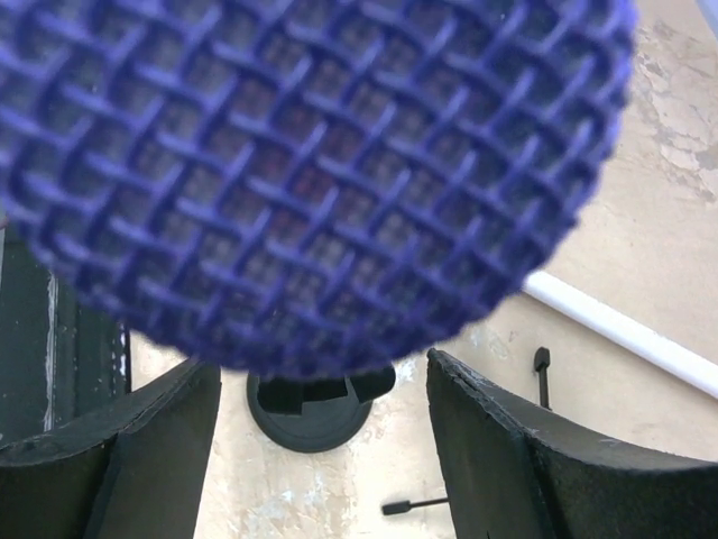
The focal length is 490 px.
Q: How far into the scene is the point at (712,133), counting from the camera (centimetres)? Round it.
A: 56 cm.
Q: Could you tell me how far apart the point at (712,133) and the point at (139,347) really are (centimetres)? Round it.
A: 65 cm.
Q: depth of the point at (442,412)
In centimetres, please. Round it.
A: 13 cm.
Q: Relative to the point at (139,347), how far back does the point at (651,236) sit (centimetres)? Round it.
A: 8 cm.
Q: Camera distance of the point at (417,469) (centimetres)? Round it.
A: 41 cm.
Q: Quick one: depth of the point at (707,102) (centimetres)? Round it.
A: 58 cm.
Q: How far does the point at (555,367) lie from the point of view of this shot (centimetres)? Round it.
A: 45 cm.
